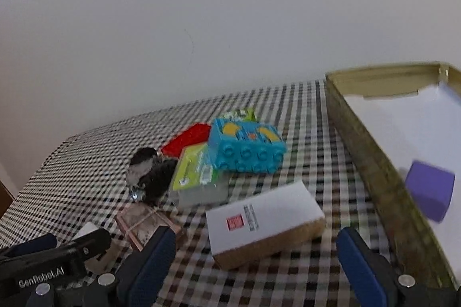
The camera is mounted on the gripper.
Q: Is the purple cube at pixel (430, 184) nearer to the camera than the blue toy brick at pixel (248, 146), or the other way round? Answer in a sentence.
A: The purple cube is closest.
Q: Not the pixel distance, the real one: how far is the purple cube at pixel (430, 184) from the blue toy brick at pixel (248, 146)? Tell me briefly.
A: Around 0.152 m.
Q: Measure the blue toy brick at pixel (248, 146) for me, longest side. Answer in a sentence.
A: It's 0.072 m long.
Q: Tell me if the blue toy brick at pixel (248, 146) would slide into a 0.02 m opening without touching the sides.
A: nope
